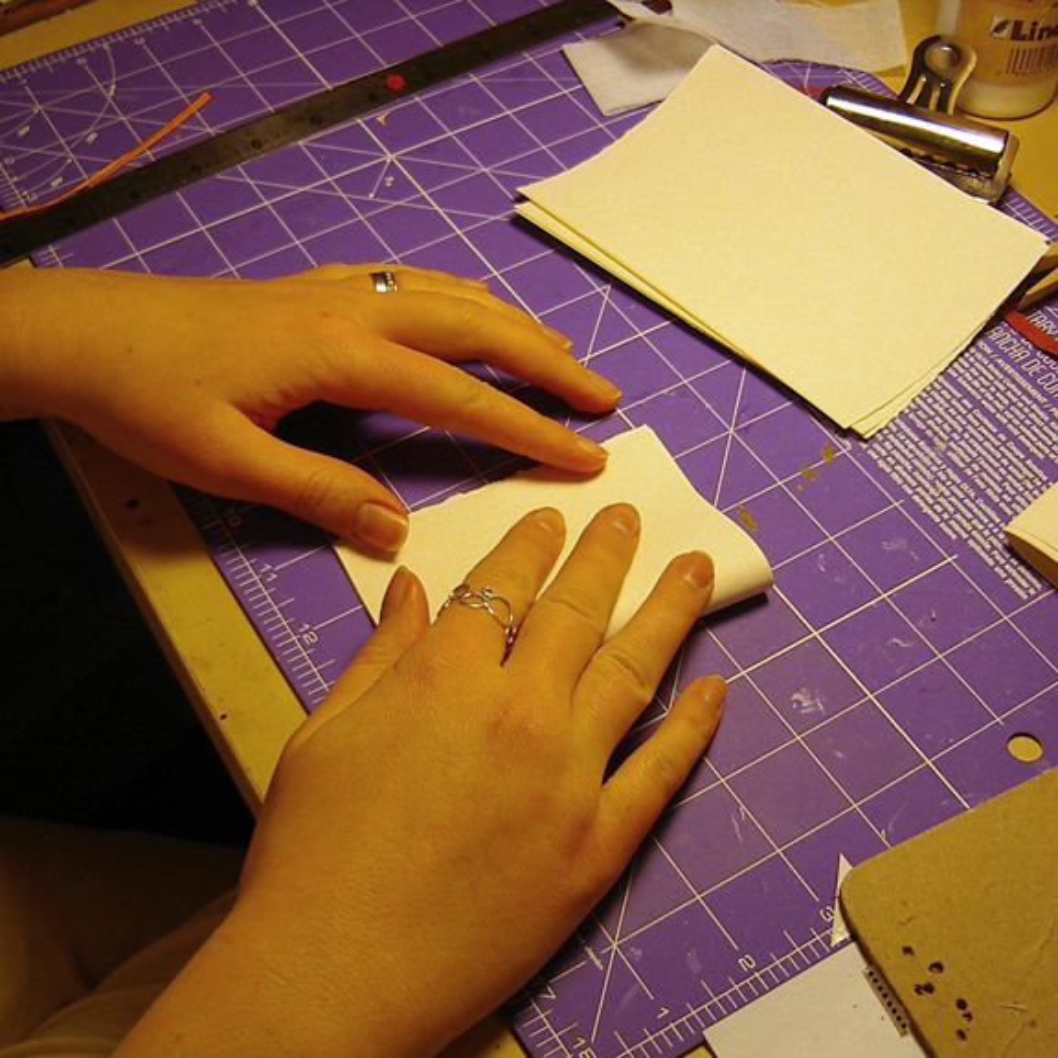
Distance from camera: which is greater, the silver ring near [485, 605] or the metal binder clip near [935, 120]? the metal binder clip
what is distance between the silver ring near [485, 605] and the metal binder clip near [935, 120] 21.8 cm
